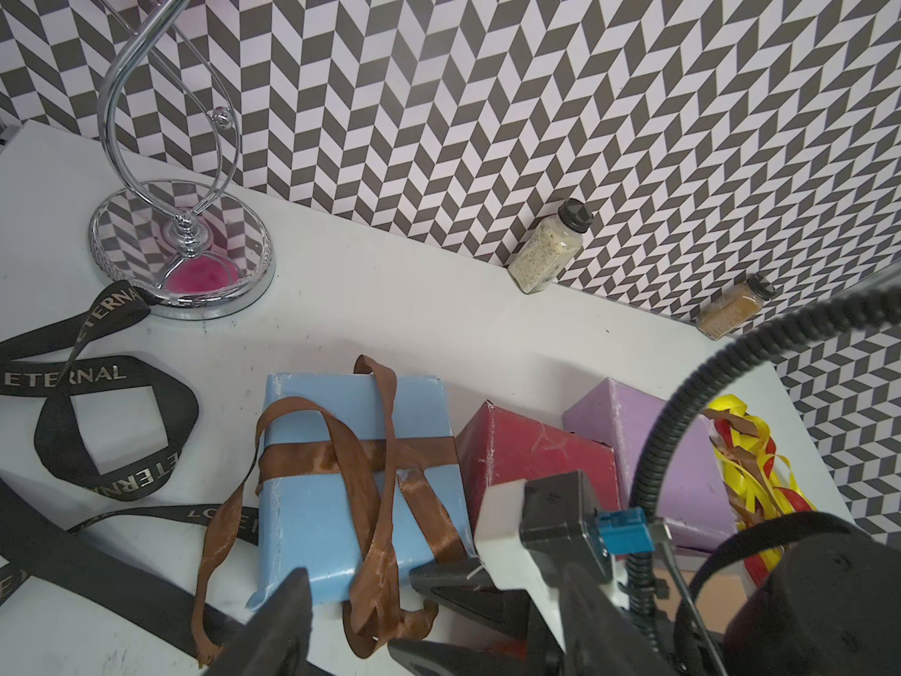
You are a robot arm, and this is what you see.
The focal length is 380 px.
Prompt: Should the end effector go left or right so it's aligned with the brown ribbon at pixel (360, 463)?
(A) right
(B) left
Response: (B)

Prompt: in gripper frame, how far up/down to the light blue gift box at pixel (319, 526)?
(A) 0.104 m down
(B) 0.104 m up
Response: (A)

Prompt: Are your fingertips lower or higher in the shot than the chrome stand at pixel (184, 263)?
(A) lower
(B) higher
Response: (A)

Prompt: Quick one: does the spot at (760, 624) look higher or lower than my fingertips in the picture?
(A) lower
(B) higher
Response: (A)

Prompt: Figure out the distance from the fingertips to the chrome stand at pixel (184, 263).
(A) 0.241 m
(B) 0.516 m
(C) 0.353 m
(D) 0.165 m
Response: (C)

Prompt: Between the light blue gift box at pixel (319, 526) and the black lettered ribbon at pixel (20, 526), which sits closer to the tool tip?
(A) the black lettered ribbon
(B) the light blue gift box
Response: (B)

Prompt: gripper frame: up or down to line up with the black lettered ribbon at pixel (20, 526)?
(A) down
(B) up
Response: (A)

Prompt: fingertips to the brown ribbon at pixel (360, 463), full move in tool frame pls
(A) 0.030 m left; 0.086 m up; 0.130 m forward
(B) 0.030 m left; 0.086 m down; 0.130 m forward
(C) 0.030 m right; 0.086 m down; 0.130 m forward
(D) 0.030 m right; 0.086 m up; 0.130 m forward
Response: (B)

